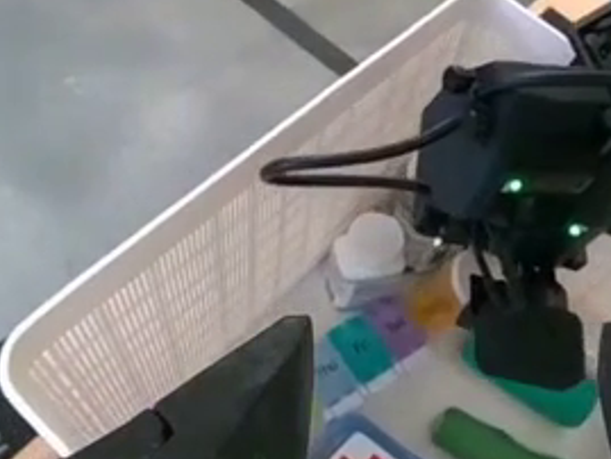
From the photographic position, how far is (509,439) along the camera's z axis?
1.687 ft

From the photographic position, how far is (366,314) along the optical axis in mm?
546

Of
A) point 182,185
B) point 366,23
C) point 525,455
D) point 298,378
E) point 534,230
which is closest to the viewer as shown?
point 298,378

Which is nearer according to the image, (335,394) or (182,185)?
(335,394)

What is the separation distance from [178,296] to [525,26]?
268 millimetres

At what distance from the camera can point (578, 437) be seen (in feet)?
1.755

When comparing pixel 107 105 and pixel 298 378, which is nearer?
pixel 298 378

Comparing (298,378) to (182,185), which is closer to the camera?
(298,378)

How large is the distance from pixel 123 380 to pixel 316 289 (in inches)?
7.02

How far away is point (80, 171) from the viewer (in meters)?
1.582

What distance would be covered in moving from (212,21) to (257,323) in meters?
1.447

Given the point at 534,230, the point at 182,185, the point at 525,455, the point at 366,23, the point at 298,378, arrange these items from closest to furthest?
1. the point at 298,378
2. the point at 534,230
3. the point at 525,455
4. the point at 182,185
5. the point at 366,23

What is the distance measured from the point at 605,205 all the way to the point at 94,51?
1.585 m

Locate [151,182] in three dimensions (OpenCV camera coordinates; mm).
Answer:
(-316, -97, 1588)

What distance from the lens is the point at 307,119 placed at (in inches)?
15.96

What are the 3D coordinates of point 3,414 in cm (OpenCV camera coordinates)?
(-33.2, 20.6, 86.1)

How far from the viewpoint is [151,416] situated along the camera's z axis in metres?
0.076

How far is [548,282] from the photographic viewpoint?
413 millimetres

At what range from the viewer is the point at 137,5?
1.853m

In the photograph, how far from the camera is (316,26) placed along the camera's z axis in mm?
1899

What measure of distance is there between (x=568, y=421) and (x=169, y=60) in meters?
1.456

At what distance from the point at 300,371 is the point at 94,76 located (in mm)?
1733

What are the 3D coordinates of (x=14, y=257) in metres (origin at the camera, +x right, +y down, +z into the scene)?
(-0.542, 0.054, 1.466)
